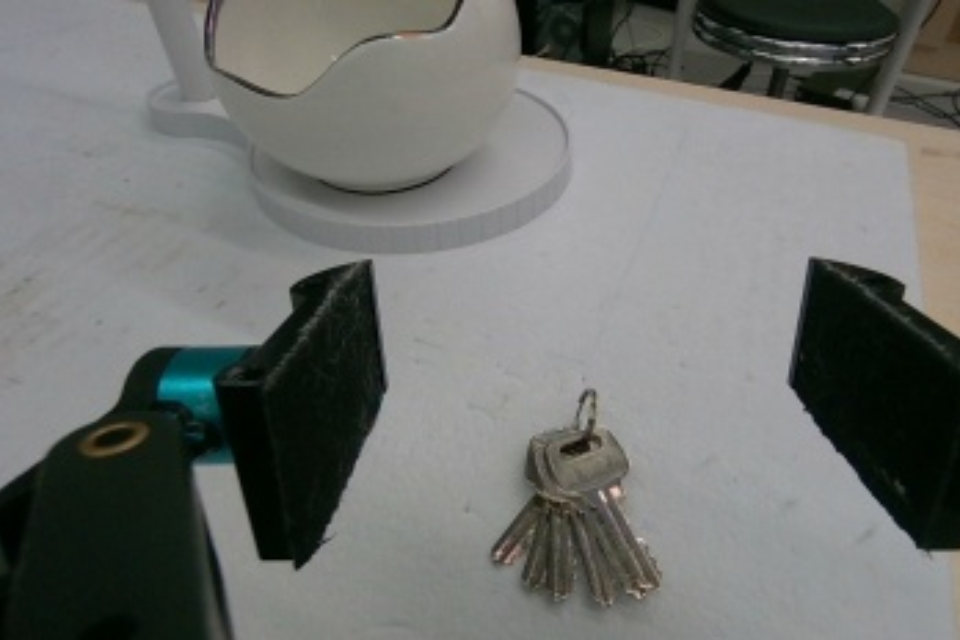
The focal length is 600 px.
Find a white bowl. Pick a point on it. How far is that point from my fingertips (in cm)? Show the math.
Where the fingertips would meet: pixel (587, 365), depth ≈ 11.2 cm
White bowl: pixel (368, 84), depth ≈ 21.6 cm
Forward = object depth - fingertip depth = 21.6 - 11.2 = 10.4 cm
Right of the fingertips ≈ -7.1 cm
Down from the fingertips ≈ -9.5 cm
Straight-line distance = √(forward² + right² + down²) = √(10.4² + (-7.1)² + (-9.5)²) = 15.8 cm
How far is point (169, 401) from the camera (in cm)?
8.0
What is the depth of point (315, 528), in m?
0.083
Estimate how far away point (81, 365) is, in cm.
21.6
